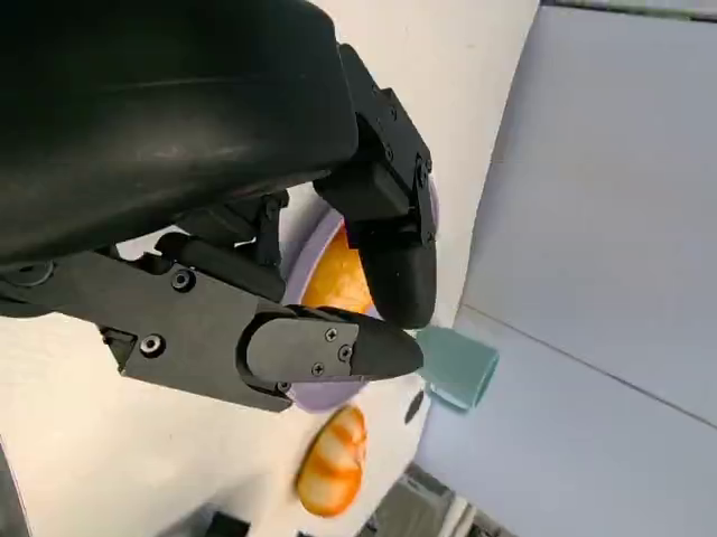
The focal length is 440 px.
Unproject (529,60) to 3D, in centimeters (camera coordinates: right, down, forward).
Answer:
(18.6, -23.7, 49.3)

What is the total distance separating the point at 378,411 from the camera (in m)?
0.545

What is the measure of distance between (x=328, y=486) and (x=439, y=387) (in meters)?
0.196

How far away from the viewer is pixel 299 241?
275 mm

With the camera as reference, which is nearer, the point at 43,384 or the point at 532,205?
the point at 43,384

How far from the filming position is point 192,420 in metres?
0.258

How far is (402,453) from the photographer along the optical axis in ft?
2.489

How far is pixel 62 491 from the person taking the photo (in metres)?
0.197

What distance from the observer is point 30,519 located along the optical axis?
0.614ft

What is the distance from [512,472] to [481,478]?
2.77 inches

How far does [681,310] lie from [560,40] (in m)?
0.324

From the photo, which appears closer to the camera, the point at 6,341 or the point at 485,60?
the point at 6,341

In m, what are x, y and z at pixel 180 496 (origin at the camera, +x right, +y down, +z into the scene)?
(-0.116, 0.144, 0.276)

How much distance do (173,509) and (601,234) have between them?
49.7 centimetres

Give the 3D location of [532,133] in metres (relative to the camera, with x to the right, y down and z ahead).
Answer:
(0.198, -0.162, 0.519)

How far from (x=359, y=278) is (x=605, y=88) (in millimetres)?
350

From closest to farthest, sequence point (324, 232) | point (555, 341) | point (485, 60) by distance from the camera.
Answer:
point (324, 232), point (485, 60), point (555, 341)

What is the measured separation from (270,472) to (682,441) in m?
0.486

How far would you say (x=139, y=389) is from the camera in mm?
214

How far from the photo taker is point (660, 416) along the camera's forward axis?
0.530 m

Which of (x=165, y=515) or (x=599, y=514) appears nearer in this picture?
(x=165, y=515)

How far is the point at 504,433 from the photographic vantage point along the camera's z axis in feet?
2.274

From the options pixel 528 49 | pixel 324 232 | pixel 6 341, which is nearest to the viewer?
pixel 6 341
